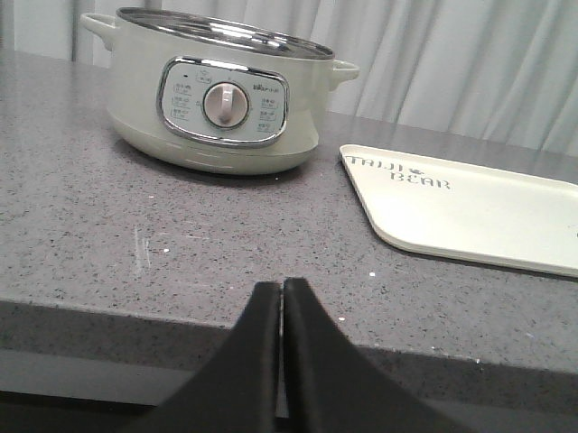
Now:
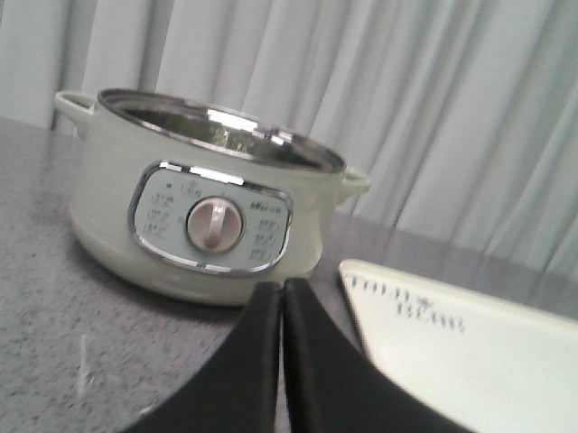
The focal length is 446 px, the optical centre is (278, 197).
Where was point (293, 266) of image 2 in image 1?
[296, 144]
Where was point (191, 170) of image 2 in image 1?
[202, 62]
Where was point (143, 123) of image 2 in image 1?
[158, 27]
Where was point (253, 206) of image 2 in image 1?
[255, 87]
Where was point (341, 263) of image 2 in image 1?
[341, 147]
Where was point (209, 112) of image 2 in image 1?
[212, 24]
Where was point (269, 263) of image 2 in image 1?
[274, 135]
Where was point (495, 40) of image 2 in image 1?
out of view
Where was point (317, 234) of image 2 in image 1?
[313, 114]
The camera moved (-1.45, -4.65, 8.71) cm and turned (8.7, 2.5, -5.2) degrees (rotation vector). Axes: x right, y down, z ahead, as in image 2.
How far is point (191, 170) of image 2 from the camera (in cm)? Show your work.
In image 1: (202, 62)
Lens distortion: small
Corrected for the turn = (202, 62) rotated by (-8.7, -2.5, 5.2) degrees = (194, 125)
Shift in y = 125 - 170 = -45 px
Pixels from centre = 125 - 197 = -72 px
Depth = (focal length · move down - pixels from centre · move ahead) / shift = (446 · (-4.65) - (-72) · 8.71) / (-45) = (-2073.9 - (-627.12)) / (-45) = -1446.78 / (-45) = 32.2 cm
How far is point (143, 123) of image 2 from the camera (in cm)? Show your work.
In image 1: (158, 27)
Lens distortion: small
Corrected for the turn = (158, 27) rotated by (-8.7, -2.5, 5.2) degrees = (155, 89)
Shift in y = 89 - 123 = -34 px
Pixels from centre = 89 - 197 = -108 px
Depth = (focal length · move down - pixels from centre · move ahead) / shift = (446 · (-4.65) - (-108) · 8.71) / (-34) = (-2073.9 - (-940.68)) / (-34) = -1133.22 / (-34) = 33.3 cm
